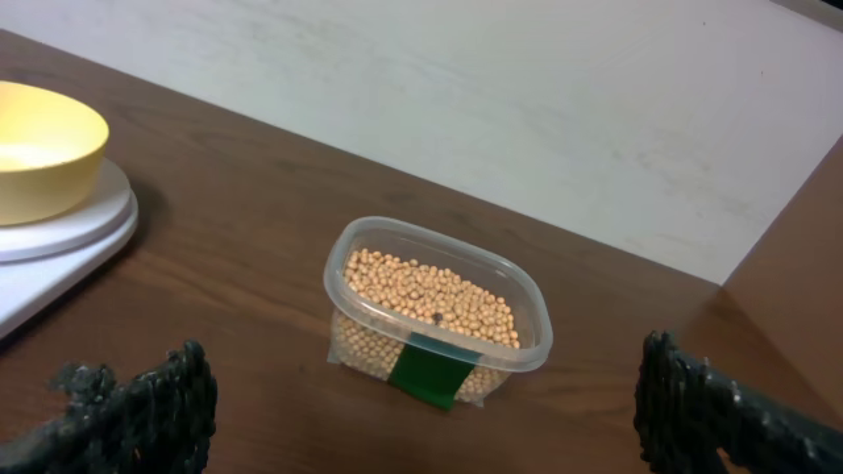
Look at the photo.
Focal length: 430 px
Can you tell me how I should move the hand, sideways, vertically and forward or back, to get to the small round pale-yellow bowl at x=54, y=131, in centimeters? Positive means right and down and forward.
(-25.7, -1.4, 22.8)
Left or right of the gripper: the scale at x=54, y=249?
left
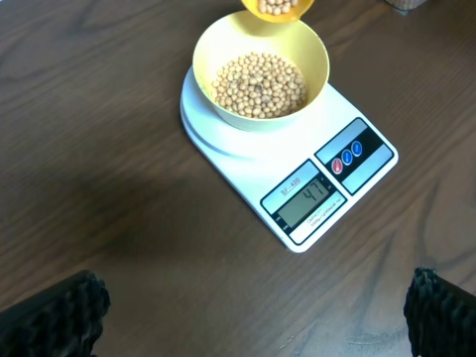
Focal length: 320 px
Can you tell me how I should move the hand, sideways, vertically and forward or back, to get to the pale yellow bowl at x=240, y=35, in centimeters? Count right and down and forward as positive.
(-1.8, -6.0, 27.0)
Left or right of the gripper: the display at x=303, y=202?
right
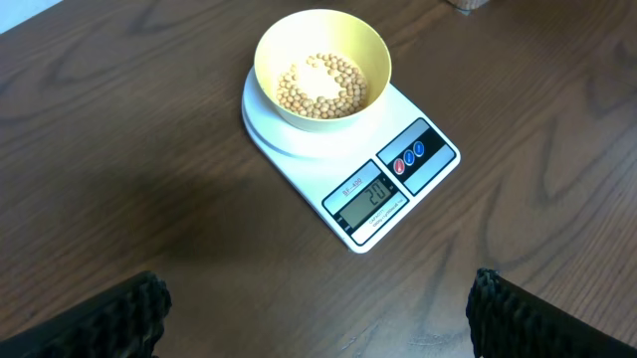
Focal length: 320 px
Can you tell me how I should move the hand, sideways, vertically and forward or back, to get to the pale yellow bowl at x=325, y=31, in centimeters? Positive means right and down and forward.
(0.5, -6.4, 27.4)
Left or right of the gripper: the scale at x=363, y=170?
right
